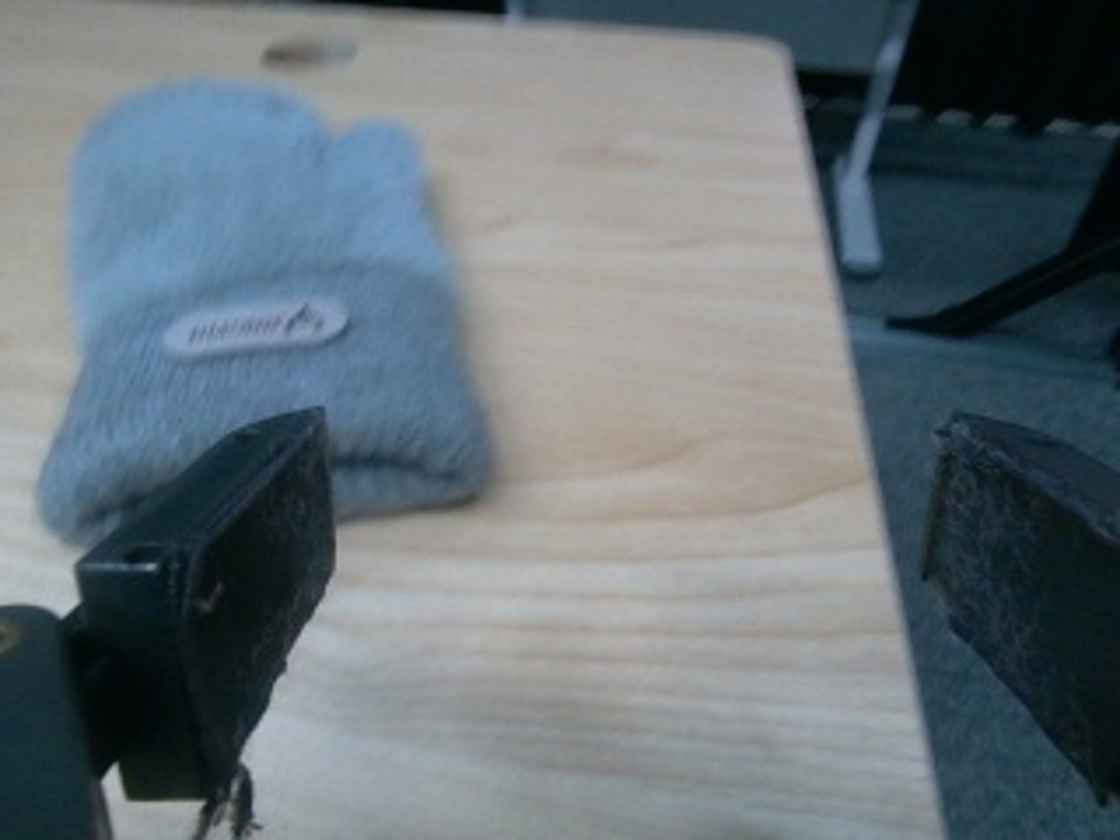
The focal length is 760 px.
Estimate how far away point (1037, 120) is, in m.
1.819
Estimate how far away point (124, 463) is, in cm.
13.6
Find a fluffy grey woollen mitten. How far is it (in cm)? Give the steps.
Position in the image: (267, 306)
Endpoints: (78, 317), (454, 282)
Apparent size = √((454 - 78)² + (317 - 282)²) = 378 px
Actual size ≈ 9.0 cm
Distance = focal length · actual size / apparent size = 760 · 9.0 / 378 = 18.1 cm
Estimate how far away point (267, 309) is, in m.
0.165
